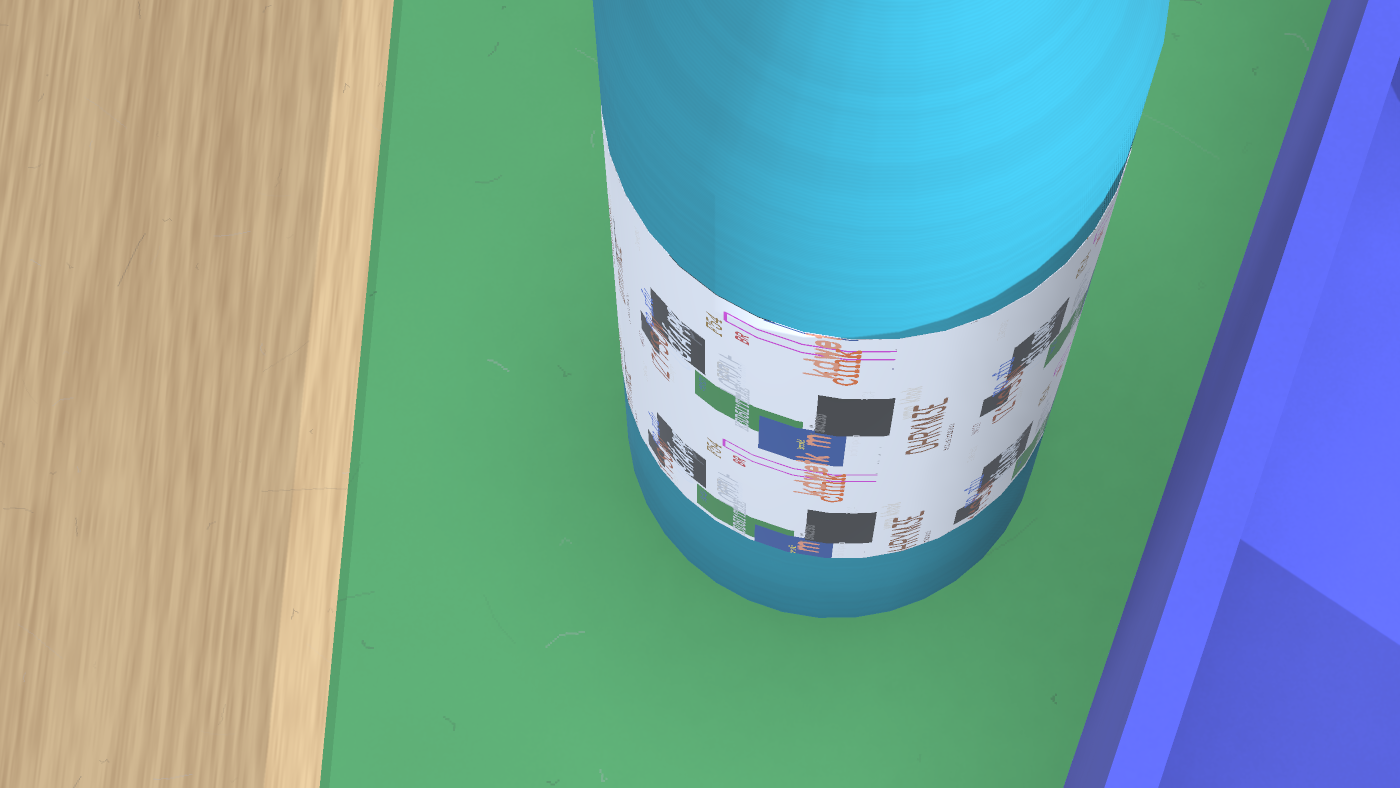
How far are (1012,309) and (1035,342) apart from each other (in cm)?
2.7

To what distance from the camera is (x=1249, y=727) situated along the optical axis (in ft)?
1.918

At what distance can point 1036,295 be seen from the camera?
1.503 feet

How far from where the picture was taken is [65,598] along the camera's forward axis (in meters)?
1.281

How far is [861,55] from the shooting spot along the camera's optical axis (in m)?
0.395

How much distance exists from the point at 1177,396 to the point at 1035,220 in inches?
7.44

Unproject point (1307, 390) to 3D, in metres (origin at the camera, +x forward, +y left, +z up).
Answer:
(0.605, -0.112, 0.001)

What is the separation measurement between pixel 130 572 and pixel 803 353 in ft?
2.821

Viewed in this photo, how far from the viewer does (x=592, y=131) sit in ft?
2.052

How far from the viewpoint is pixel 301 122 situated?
1.345 metres

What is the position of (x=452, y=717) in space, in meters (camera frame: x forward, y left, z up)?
(0.589, 0.045, -0.058)

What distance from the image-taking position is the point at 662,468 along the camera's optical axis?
56.1cm

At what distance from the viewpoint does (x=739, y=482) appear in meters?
0.531

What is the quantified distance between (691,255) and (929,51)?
0.065m

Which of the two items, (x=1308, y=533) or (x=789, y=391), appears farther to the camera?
(x=1308, y=533)

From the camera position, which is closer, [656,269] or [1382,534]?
[656,269]

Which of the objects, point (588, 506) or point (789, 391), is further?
point (588, 506)

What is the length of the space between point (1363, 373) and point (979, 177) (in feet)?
0.703

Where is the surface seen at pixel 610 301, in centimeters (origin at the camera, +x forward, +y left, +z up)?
(61.4, 1.7, 1.7)

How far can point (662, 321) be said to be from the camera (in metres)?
0.487

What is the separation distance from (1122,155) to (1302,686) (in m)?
0.177
